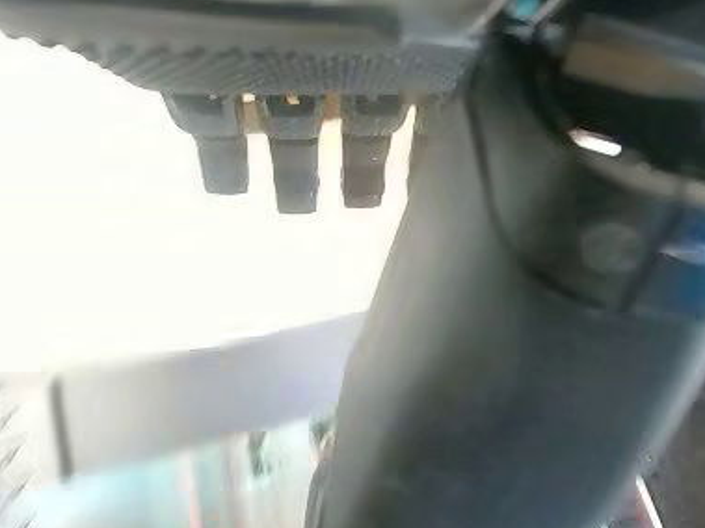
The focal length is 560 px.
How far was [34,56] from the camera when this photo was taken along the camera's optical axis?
0.583ft

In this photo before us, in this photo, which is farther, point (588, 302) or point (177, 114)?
point (177, 114)

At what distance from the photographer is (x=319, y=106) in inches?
4.27

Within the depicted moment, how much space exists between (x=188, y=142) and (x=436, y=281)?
0.626 feet

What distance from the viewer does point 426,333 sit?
0.066 m

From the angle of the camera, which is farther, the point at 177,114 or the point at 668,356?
the point at 177,114

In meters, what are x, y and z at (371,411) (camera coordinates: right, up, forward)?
(0.002, -0.020, 0.079)

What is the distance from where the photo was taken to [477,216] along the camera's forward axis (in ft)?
0.189

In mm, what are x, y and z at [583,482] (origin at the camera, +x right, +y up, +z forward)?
(28, -26, 69)

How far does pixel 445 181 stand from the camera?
0.063 metres

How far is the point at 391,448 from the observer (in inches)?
3.02

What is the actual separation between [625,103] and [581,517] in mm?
52

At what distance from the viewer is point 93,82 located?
0.628 feet

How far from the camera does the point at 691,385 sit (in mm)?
61

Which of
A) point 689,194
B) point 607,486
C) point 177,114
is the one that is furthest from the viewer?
point 177,114

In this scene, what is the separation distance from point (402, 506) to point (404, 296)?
0.032 metres

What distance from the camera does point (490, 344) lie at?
6.0 cm

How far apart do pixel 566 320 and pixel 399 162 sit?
101mm

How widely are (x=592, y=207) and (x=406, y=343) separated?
29 millimetres

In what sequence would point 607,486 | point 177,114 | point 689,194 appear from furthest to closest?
point 177,114
point 607,486
point 689,194

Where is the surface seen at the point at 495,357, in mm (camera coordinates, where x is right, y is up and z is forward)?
(15, -10, 61)
